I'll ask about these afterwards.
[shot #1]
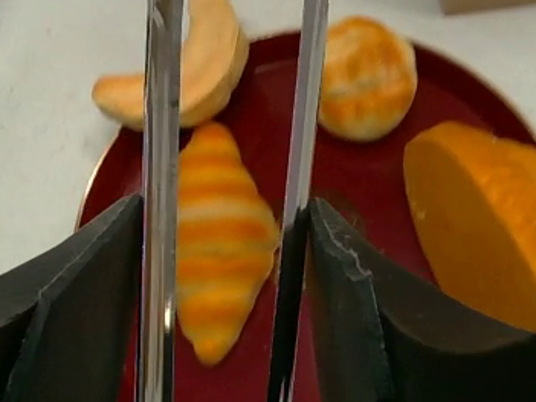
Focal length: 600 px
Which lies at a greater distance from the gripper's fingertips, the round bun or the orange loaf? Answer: round bun
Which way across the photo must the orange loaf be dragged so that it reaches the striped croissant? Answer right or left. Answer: left
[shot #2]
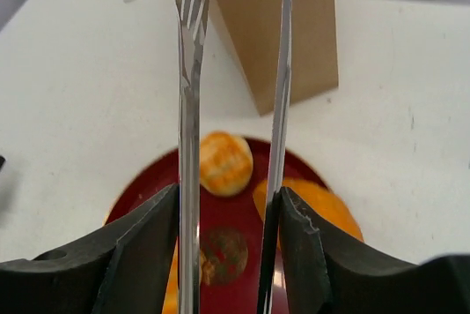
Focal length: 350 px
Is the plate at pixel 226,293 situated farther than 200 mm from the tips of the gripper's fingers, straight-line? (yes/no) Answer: Yes
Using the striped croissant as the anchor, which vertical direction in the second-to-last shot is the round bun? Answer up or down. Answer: up
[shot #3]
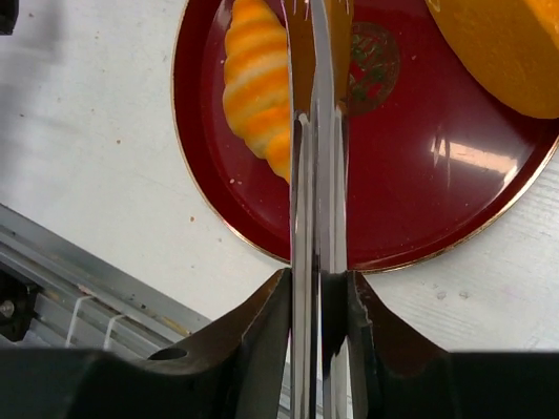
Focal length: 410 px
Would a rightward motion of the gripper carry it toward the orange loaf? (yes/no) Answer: No
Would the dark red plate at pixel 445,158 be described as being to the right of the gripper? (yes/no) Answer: Yes
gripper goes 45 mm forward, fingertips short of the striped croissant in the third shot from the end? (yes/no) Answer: Yes
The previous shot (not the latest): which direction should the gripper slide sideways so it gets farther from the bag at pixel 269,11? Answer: left
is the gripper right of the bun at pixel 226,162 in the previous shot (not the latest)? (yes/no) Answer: Yes
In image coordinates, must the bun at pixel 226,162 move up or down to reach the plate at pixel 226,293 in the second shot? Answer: down
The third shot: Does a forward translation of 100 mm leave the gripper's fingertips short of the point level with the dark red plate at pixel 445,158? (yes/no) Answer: Yes
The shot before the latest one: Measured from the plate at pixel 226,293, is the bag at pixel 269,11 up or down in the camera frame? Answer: up
